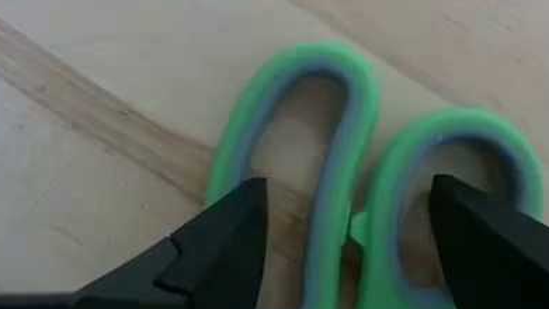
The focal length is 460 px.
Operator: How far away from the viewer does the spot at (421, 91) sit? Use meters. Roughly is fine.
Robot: The depth is 0.11 meters.
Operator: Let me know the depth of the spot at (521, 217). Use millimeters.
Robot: I'd say 78 millimeters.
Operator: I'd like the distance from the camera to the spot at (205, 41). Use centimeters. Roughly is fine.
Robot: That's 11 centimeters.
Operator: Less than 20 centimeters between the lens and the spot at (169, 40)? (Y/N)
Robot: Y
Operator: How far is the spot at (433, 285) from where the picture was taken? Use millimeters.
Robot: I'd say 103 millimeters.
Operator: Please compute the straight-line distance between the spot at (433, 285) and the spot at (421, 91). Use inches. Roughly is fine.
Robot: They're about 2 inches apart.
